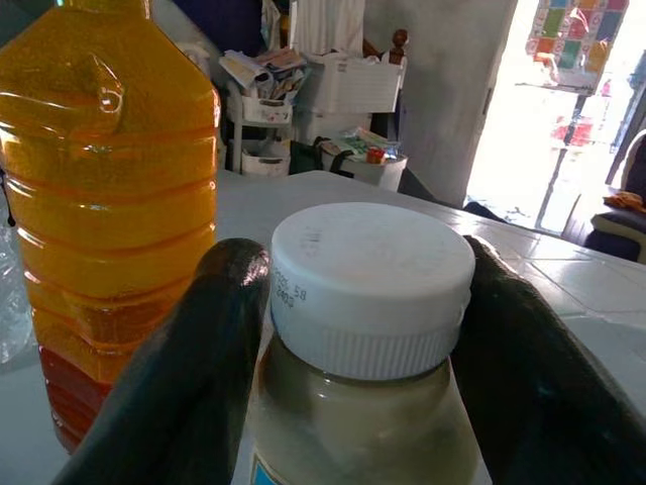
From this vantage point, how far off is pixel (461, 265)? 71 mm.
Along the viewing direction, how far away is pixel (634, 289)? 423 mm.
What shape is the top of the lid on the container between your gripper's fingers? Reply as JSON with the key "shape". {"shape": "round"}
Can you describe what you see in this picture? Two black gripper fingers are around a jar with a white lid, next to a big plastic bottle of amber liquid on a light-coloured table, with a cluttered room and a bright doorway behind.
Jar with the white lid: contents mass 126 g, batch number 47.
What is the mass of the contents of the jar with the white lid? 126 g
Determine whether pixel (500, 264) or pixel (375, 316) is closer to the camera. Pixel (375, 316).
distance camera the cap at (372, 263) 69 mm.
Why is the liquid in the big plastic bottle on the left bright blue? It isn't blue; it's amber-orange.
